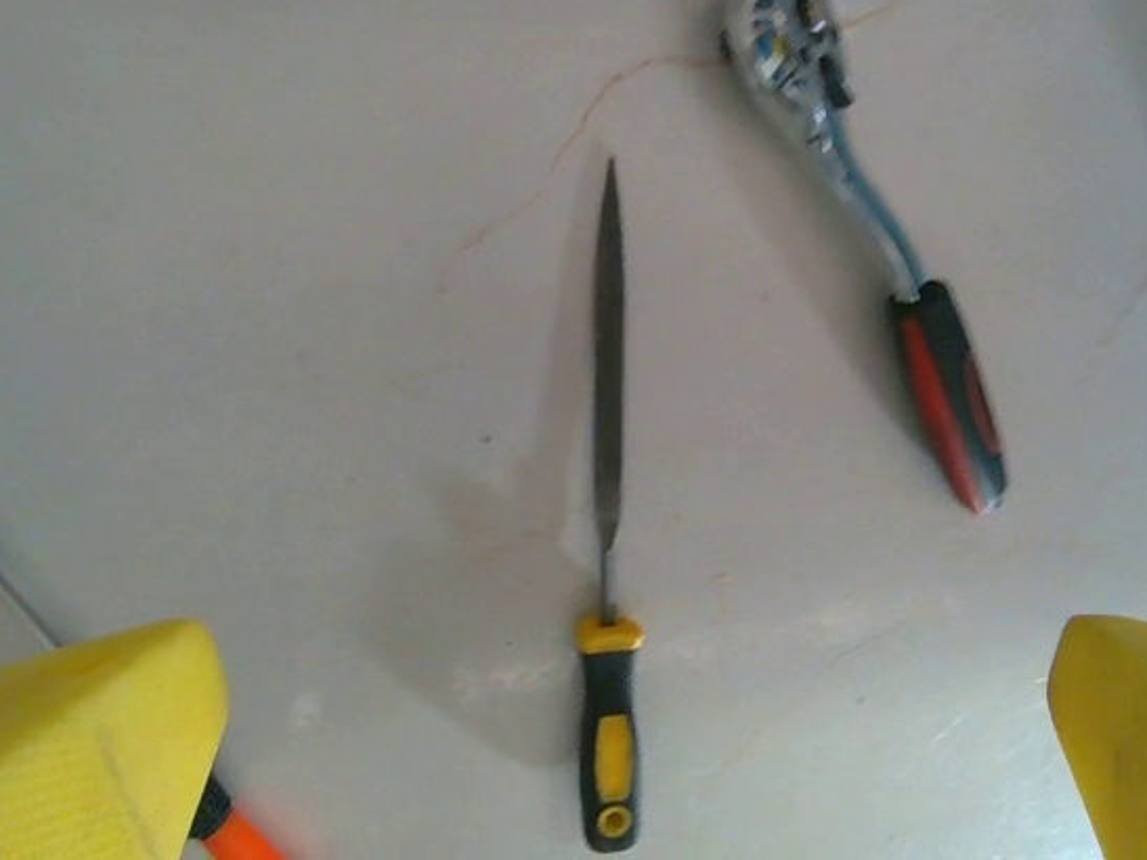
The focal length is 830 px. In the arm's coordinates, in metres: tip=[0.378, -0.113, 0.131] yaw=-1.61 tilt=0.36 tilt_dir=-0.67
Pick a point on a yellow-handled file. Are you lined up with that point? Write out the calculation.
Yellow-handled file: pixel (604, 380)
Going straight down, the gripper lands at: (535, 430)
Gap right in the picture ≈ 0.018 m
Gap up in the picture ≈ 0.012 m
Picture right, in the arm's axes = (cos(yaw), sin(yaw)) = (cos(-1.61), sin(-1.61)) = (-0.039, -0.999)
Picture up, in the arm's axes = (-sin(yaw), cos(yaw)) = (0.999, -0.039)
Move = gap right × picture right + gap up × picture up = 0.018 × (-0.039, -0.999) + 0.012 × (0.999, -0.039) = (0.011, -0.018) m
New position = tip + move = (0.378, -0.113) + (0.011, -0.018) = (0.389, -0.131) m
Distance to move = √(0.011² + (-0.018)²) = 0.021 m
Lined up (within 0.02 m)? 0.021 ≥ 0.02, so no
